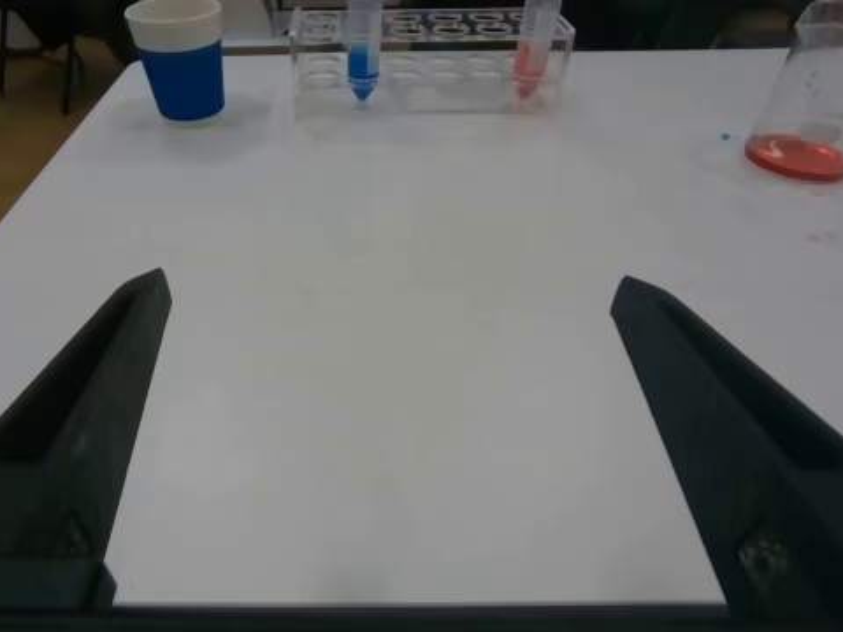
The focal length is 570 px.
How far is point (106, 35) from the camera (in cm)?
225.0
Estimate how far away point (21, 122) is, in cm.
220.2
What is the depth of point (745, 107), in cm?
51.5
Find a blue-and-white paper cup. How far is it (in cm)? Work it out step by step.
Position in the image: (172, 58)
Edge pixels: (143, 61), (220, 58)
Span in pixels = sqrt((220 - 143)**2 + (61 - 58)**2) = 77 px
Real span ~ 6.3 cm
Distance from the camera = focal length * real span / span in pixels = 570 * 6.3 / 77 = 46.6 cm
